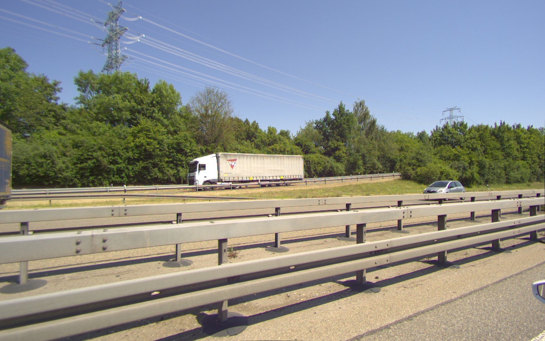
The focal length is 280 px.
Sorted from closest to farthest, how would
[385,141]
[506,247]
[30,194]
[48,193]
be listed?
[506,247] < [30,194] < [48,193] < [385,141]

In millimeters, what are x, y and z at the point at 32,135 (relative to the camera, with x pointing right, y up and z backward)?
(-9985, 1456, -11533)

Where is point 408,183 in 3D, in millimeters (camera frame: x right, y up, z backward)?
(21119, -1654, -43981)

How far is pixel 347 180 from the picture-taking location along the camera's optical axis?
4488cm

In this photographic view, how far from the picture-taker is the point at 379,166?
232ft

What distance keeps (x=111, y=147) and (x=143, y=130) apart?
4.49m

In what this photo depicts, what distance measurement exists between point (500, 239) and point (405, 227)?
2.19 metres

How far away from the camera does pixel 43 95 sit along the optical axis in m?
33.8

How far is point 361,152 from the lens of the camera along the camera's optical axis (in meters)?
66.3

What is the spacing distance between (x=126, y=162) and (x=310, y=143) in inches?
1416

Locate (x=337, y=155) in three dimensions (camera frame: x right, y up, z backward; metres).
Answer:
(13.52, 3.60, -60.15)

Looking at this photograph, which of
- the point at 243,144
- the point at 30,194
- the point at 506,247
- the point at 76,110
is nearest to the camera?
the point at 506,247

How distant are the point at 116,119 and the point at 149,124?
7043 mm

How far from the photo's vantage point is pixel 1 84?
28328 mm

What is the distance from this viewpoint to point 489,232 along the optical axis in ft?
16.7

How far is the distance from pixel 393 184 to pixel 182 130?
104 ft

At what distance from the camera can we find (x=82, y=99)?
35994 millimetres

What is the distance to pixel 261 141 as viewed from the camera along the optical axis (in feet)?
159

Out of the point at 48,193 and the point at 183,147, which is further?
the point at 183,147

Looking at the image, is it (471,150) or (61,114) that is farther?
(471,150)

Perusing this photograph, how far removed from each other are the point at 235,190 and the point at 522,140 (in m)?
73.6

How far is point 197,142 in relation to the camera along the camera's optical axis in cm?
4247

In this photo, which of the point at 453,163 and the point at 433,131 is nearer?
the point at 453,163
